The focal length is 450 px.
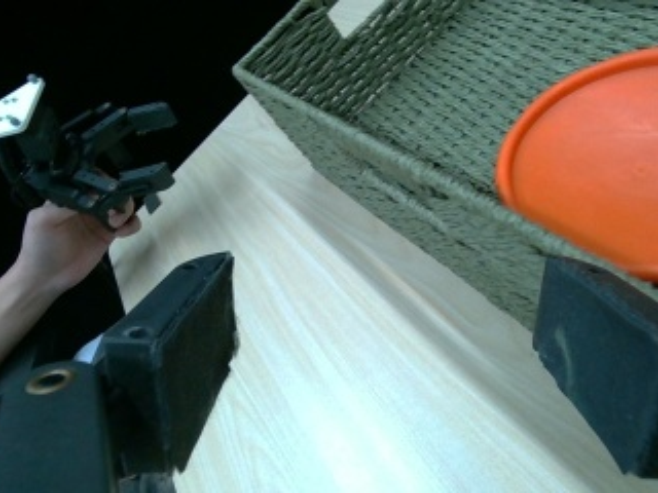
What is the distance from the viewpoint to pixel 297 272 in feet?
1.214

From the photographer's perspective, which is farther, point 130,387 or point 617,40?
point 617,40

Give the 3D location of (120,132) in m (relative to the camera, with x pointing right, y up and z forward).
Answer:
(-0.205, 0.113, 0.445)

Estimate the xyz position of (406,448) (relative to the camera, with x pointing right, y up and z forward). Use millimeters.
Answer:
(43, -113, 246)

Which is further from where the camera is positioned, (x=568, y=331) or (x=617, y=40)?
(x=617, y=40)

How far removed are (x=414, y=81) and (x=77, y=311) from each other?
48.2 centimetres

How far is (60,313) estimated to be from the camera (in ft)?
1.775

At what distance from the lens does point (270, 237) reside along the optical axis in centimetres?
41.5

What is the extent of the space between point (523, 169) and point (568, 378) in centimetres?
20.5

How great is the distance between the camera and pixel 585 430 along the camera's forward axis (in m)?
0.203

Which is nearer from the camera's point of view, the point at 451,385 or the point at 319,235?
the point at 451,385

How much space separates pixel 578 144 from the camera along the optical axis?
0.843 feet

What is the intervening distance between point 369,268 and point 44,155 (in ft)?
0.969

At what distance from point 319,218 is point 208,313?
30.8 cm

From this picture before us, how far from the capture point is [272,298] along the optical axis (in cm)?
37.0

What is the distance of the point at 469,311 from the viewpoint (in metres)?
0.266

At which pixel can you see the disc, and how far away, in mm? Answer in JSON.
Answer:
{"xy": [646, 153], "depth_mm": 236}

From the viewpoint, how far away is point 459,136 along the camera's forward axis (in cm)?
33.9
